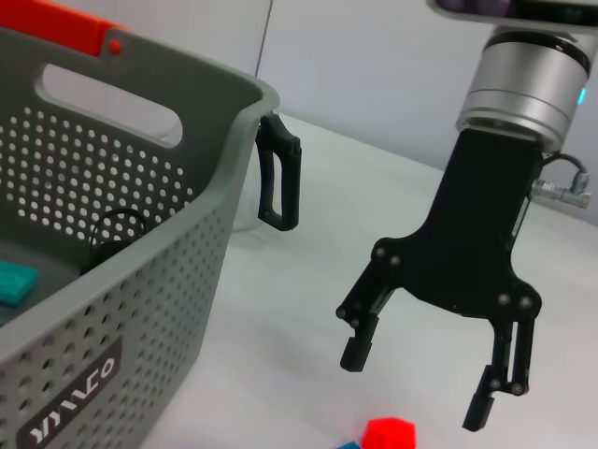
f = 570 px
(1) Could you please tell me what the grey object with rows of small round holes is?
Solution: It is a plastic basket.
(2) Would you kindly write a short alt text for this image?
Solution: A robot gripper hangs over a white surface beside a perforated container, with small colourful objects below.
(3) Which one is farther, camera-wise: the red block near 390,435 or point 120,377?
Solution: the red block near 390,435
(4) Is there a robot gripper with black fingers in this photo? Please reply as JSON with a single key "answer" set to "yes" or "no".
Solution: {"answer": "yes"}
